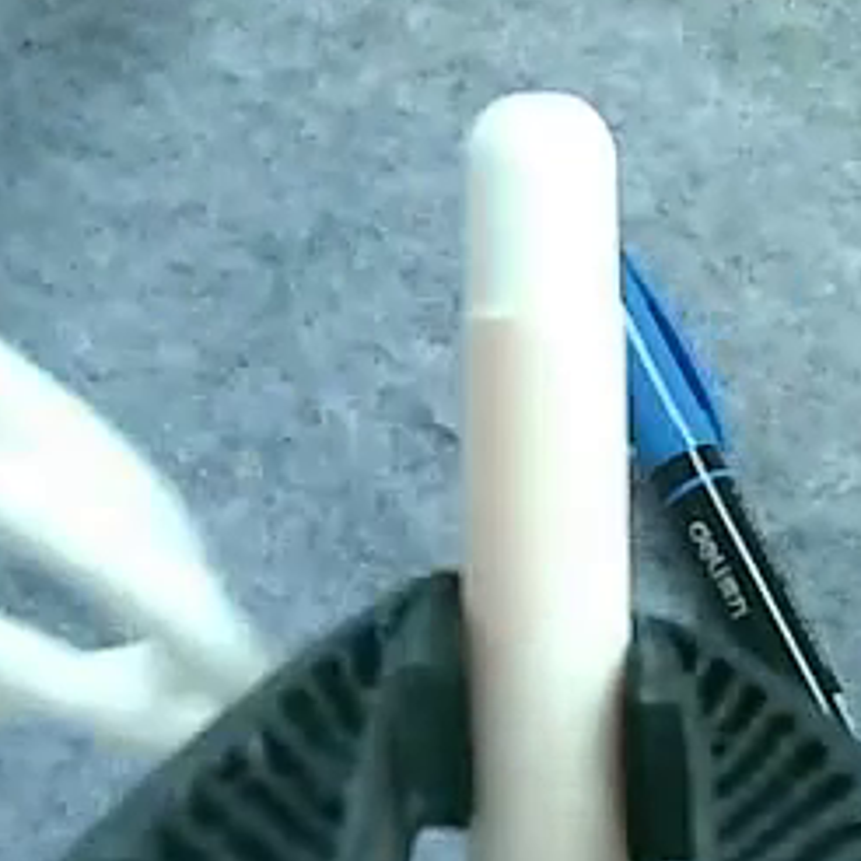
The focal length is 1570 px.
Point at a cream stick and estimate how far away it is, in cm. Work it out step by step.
Pixel: (537, 344)
Endpoints: (471, 635), (628, 634)
Size in the image = √((628 − 471)² + (635 − 634)²) = 157 px
Actual size ≈ 1.2 cm
Distance from the camera = focal length × actual size / size in the image = 1570 × 1.2 / 157 = 12.0 cm
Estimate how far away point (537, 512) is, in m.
0.12
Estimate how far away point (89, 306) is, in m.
0.25
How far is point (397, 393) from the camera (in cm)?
24.2
